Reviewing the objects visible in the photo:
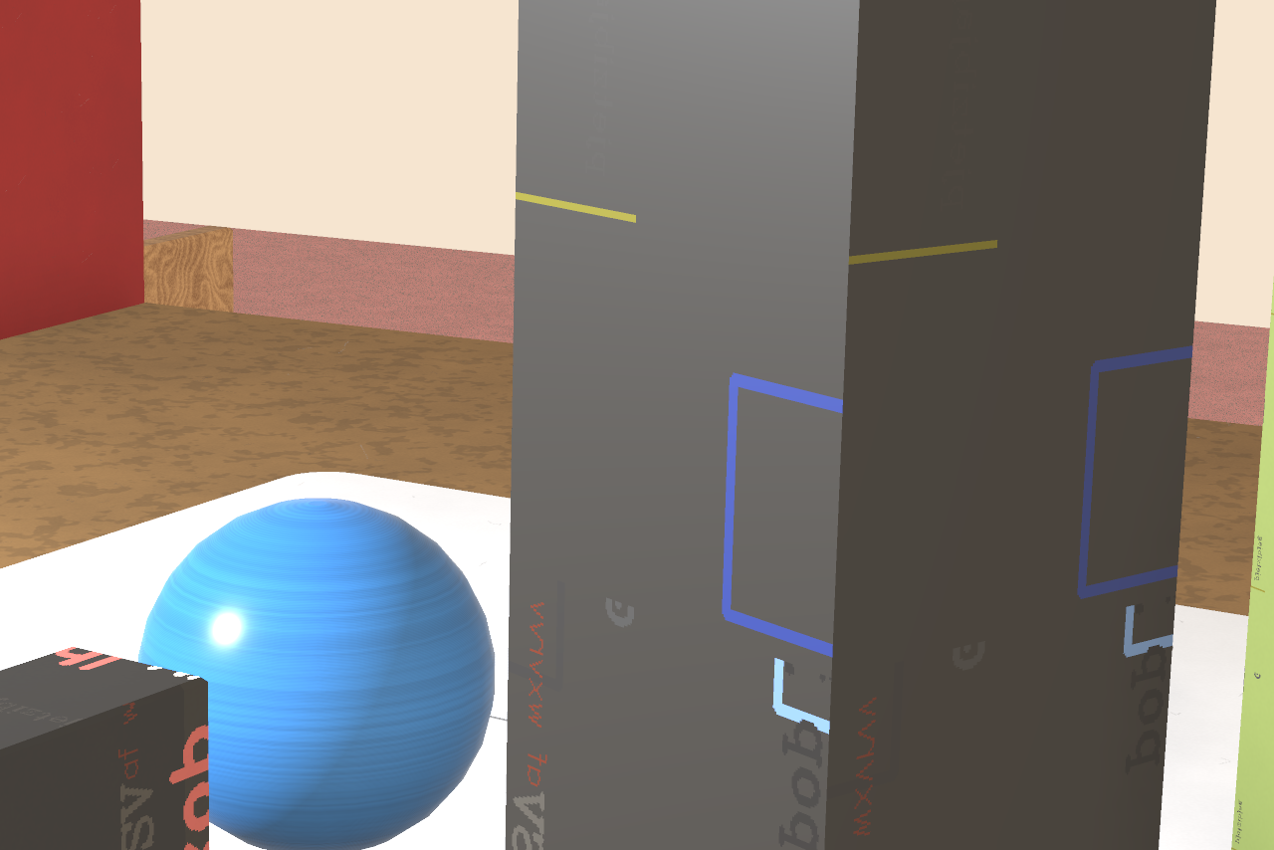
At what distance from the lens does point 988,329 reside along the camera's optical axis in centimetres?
36.4

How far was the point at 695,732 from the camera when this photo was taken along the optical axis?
1.245ft

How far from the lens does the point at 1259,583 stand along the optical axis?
557mm

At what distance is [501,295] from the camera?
513.0cm

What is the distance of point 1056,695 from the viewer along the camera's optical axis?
1.268ft

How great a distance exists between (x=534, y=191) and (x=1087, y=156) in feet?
0.252

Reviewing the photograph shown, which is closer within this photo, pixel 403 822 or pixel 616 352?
pixel 616 352

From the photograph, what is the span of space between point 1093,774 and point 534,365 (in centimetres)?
9.7

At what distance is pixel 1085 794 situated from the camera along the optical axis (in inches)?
15.53

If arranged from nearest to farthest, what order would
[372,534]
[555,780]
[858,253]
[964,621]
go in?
1. [858,253]
2. [964,621]
3. [555,780]
4. [372,534]

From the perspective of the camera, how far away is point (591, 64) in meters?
0.380

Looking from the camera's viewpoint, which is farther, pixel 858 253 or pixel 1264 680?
pixel 1264 680

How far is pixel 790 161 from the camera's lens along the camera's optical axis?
0.352 metres

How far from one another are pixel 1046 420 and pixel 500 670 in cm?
28.6

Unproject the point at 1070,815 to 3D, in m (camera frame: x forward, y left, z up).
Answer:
(0.393, -0.061, -0.055)

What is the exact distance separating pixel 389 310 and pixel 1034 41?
4618 mm

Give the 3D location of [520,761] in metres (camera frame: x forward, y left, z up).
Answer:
(0.411, 0.017, -0.049)
